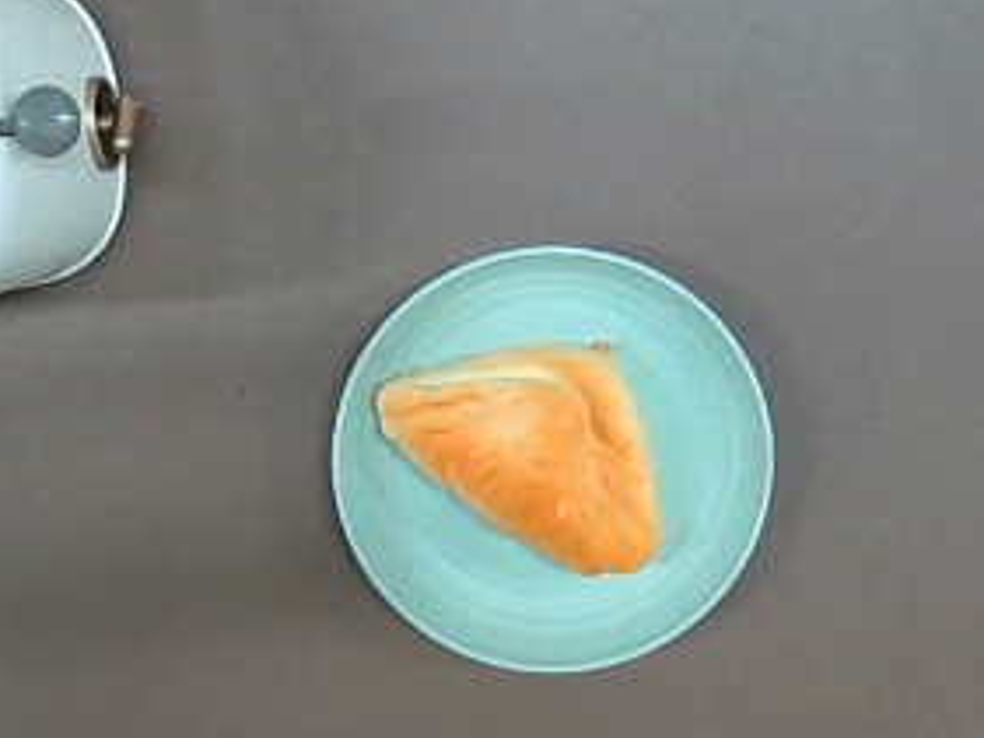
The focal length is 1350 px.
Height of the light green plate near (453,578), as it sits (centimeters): 1.7
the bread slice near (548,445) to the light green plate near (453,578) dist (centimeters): 9.2
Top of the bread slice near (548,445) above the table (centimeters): 4.7
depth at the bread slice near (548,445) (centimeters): 58.5
